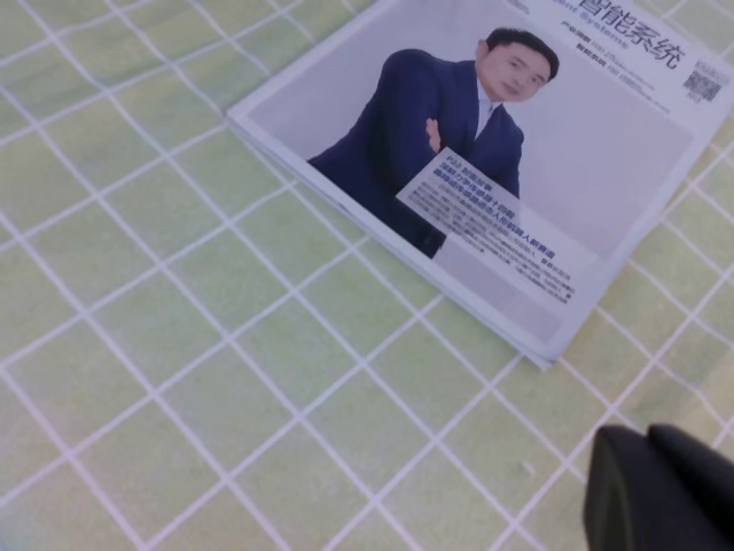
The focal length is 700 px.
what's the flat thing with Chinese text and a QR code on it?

a magazine

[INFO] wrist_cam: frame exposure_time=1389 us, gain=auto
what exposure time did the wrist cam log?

The wrist cam logged an exposure time of 1389 us.

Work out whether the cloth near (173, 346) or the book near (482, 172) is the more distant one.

the book

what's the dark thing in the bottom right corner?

probably part of the gripper

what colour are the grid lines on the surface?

white

